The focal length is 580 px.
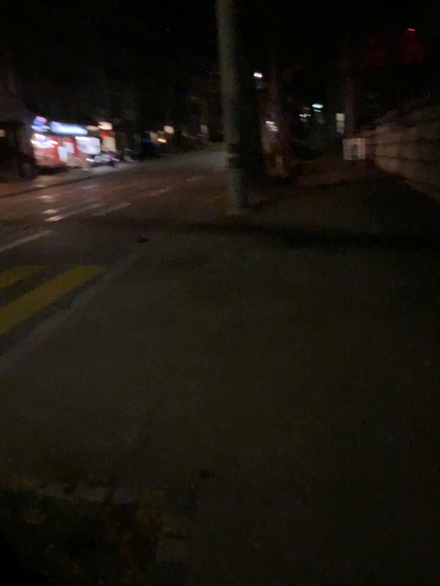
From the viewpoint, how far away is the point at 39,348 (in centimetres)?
498

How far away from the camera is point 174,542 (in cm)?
226

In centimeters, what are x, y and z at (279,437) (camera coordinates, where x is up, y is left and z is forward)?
(-75, -31, 300)

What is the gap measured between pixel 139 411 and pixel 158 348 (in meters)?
1.12

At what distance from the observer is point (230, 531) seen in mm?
2280

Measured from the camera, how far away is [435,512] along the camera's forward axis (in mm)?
2274

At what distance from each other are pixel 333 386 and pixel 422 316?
156 cm

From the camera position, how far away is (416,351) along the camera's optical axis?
400cm

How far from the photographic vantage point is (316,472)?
2.64 metres

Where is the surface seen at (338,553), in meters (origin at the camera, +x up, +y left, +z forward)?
(-0.94, -0.43, 2.10)

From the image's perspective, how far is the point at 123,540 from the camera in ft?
7.54

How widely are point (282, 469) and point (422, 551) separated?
0.77 meters

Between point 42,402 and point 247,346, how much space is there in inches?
61.1

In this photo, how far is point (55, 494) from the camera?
2.57m

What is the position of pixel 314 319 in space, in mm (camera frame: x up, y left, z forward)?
(-228, -814, 4964)

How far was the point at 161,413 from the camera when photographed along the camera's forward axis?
3.41m

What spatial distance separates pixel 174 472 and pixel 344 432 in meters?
0.90

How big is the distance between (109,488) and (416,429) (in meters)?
1.53
